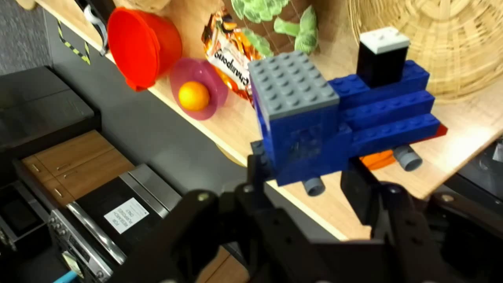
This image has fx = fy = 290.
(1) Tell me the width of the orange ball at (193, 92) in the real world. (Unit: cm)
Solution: Approximately 6 cm.
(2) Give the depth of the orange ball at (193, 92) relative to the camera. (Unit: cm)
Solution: The depth is 53 cm.
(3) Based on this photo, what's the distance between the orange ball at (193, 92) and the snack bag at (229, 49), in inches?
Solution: I'd say 5 in.
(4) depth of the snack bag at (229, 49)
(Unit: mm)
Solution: The depth is 450 mm.
